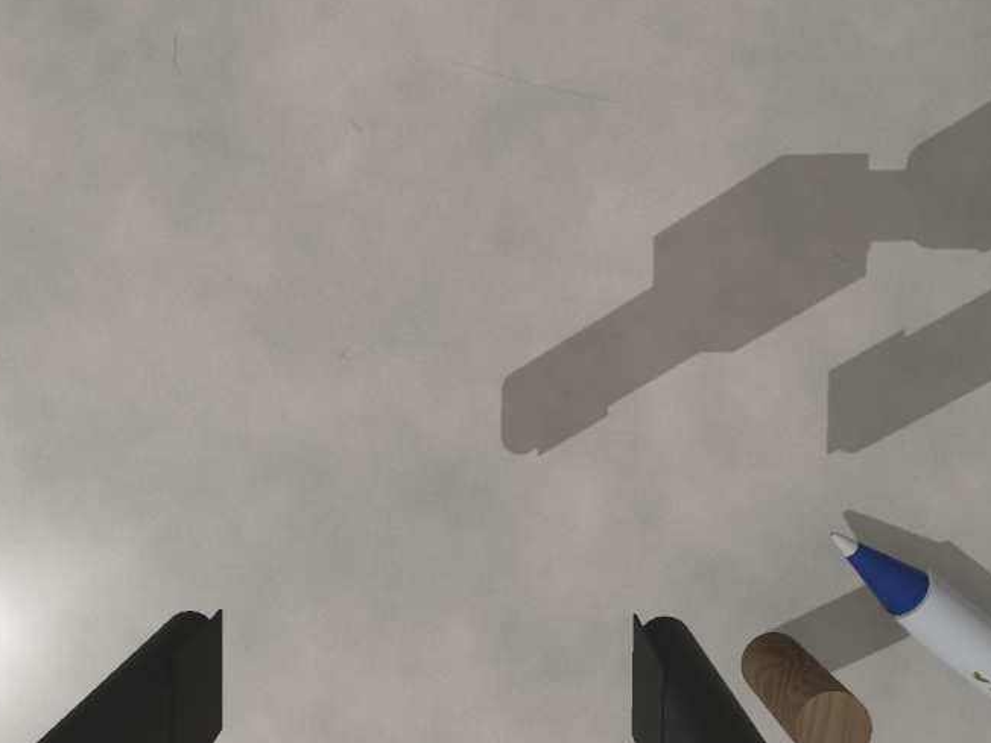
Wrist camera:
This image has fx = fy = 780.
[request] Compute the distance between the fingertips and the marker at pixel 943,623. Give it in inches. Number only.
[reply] 5.9
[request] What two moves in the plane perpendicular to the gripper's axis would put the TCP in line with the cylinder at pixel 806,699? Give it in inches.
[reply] 3.5 right / 1.1 down
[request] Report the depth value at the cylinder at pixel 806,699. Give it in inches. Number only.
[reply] 7.6
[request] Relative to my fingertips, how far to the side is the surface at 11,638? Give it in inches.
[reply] 4.9 left
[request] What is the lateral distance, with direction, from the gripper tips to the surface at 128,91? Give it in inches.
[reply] 3.6 left
